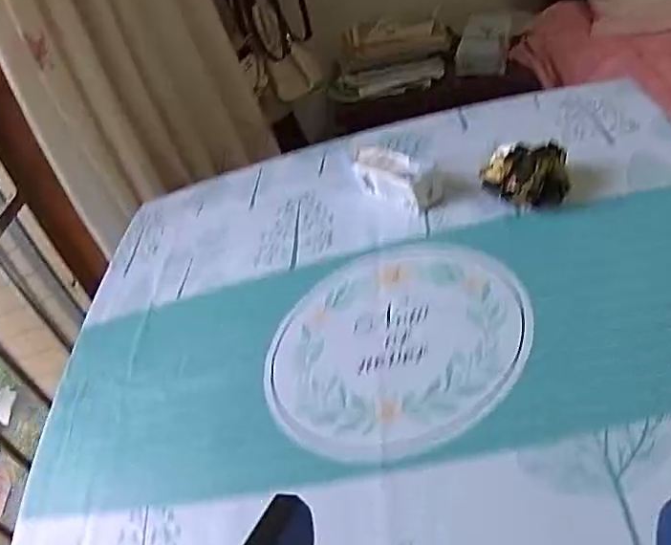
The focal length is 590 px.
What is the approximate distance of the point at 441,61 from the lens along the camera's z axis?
1.233 meters

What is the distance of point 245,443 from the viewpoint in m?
0.402

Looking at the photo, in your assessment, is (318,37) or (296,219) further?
(318,37)

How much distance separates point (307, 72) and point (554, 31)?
0.542m

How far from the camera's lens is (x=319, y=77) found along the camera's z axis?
126.2cm

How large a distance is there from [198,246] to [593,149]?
425 mm

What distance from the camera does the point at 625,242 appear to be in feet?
1.371

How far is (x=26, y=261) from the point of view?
2.987ft

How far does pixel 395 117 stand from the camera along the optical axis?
1240mm

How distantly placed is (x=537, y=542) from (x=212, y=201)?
560mm

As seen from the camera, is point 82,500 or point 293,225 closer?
point 82,500

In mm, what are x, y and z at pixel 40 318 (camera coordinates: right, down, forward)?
(-515, 61, 918)

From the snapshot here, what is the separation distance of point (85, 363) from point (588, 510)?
0.487m

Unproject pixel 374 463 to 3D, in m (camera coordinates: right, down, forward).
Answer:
(0.022, 0.118, 0.351)

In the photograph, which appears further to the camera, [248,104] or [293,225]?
[248,104]

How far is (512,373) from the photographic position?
36.4cm

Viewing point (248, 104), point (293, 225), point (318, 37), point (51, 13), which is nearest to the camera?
point (293, 225)

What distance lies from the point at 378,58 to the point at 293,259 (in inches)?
33.53

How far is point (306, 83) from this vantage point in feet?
3.978

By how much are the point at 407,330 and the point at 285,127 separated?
116.1 centimetres

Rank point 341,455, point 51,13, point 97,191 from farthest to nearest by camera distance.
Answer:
point 97,191 → point 51,13 → point 341,455

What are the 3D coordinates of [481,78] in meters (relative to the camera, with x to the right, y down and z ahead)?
(0.291, -0.419, 1.176)

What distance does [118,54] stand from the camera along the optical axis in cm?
79.6
